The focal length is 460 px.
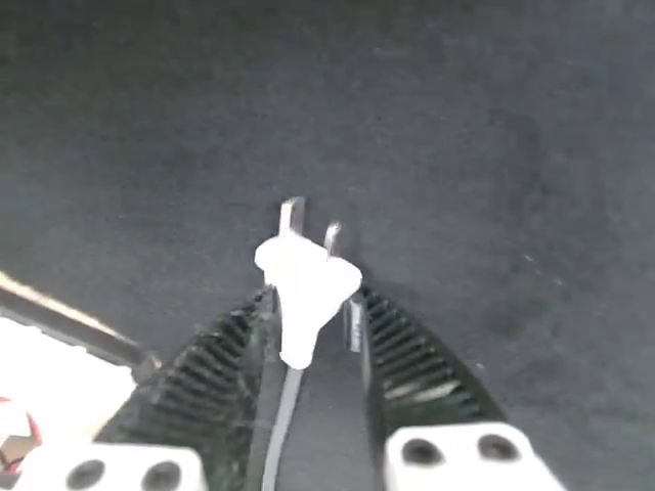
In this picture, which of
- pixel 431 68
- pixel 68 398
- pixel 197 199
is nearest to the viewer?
pixel 431 68

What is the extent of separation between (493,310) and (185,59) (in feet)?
0.31

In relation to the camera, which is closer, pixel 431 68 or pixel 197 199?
pixel 431 68

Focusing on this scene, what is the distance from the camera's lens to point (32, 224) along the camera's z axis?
4.94 inches

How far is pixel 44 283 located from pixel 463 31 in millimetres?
129

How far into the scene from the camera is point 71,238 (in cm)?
12.7

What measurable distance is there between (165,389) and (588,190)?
97mm

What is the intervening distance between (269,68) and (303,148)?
0.060 feet

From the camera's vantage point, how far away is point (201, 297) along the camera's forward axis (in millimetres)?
132

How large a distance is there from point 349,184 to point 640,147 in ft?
0.20

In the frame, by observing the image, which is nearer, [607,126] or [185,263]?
[607,126]

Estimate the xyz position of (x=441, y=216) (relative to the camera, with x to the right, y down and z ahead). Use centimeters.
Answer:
(2.8, -0.5, 10.9)

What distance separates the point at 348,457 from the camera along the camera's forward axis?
0.16m

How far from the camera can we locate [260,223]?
117mm

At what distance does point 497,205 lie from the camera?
0.11m

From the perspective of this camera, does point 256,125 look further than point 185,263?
No

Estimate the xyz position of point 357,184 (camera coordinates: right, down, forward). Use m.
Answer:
(0.008, -0.013, 0.108)

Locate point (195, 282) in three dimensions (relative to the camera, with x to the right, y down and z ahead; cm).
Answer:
(-3.5, 1.2, 12.9)

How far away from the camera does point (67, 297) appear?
13.8 centimetres

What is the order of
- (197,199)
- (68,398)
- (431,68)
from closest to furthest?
(431,68) < (197,199) < (68,398)

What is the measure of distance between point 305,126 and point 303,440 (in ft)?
0.36

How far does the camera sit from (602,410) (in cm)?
13.6

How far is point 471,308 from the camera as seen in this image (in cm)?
12.2
